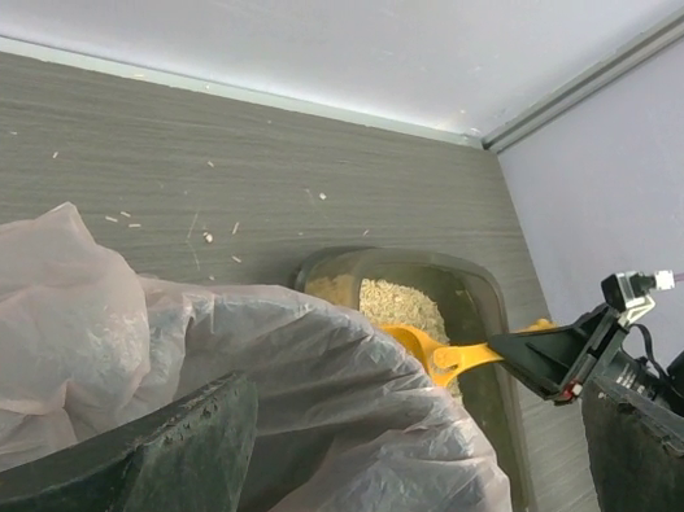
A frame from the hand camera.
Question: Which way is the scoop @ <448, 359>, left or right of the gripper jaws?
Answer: Right

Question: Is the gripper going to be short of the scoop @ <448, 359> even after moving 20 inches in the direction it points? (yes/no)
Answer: No

